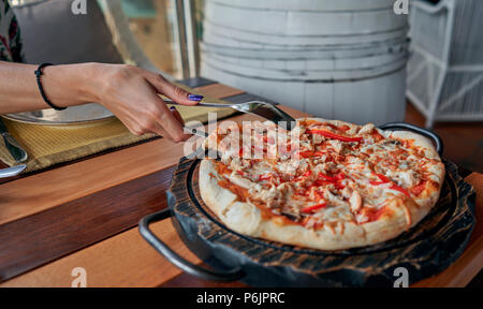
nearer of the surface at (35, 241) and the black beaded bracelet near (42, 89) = The surface at (35, 241).
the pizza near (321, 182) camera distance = 64.6 cm.
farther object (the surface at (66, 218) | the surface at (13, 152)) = The surface at (13, 152).
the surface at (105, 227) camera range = 63.7 cm.
